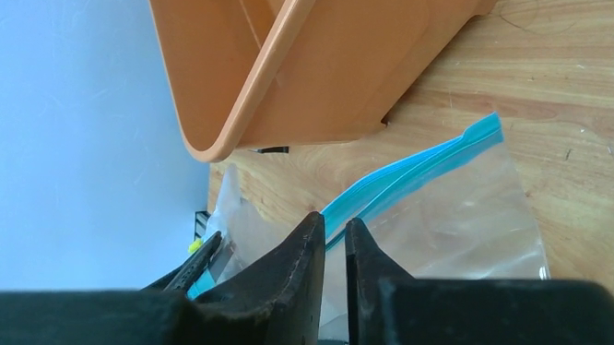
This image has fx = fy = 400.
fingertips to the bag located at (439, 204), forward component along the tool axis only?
11.4 cm from the fingertips.

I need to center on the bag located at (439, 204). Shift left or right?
Right, I think.

